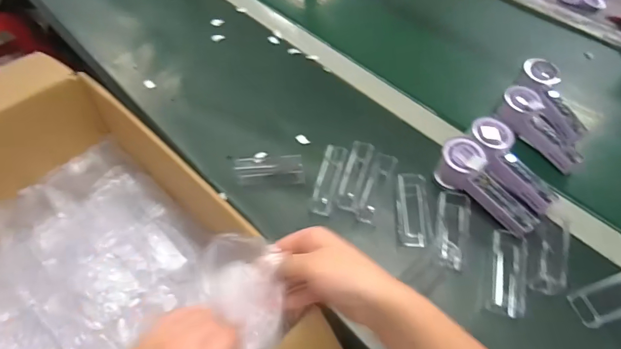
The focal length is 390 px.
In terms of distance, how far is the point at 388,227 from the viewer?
0.531 meters

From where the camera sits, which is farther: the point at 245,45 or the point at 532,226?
the point at 245,45

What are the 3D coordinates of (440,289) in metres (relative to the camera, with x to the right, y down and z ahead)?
(0.160, 0.142, 0.481)

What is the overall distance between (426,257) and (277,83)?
385mm

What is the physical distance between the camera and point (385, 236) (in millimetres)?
526

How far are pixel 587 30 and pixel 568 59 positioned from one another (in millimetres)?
78

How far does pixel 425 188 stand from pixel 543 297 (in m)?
0.192

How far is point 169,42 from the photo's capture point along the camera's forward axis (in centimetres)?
77.3

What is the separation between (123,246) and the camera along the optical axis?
592mm

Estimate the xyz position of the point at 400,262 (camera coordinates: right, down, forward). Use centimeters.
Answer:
(11.5, 11.2, 49.7)

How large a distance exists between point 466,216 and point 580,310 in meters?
0.162

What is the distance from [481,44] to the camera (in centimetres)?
83.8

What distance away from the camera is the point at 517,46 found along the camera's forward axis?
796mm

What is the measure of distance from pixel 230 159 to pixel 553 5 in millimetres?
770

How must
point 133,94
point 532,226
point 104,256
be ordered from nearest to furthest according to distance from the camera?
point 532,226 → point 104,256 → point 133,94

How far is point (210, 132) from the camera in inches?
24.99

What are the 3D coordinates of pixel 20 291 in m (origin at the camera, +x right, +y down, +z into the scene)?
(-0.399, 0.161, 0.539)

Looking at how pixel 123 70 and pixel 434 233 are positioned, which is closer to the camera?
pixel 434 233

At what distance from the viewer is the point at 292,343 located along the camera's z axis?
0.385 m

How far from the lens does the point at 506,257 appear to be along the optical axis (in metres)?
0.493

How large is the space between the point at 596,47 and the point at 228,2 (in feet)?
2.448

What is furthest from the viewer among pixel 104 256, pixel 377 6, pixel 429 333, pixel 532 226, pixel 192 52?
pixel 377 6

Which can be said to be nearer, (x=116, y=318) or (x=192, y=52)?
(x=116, y=318)
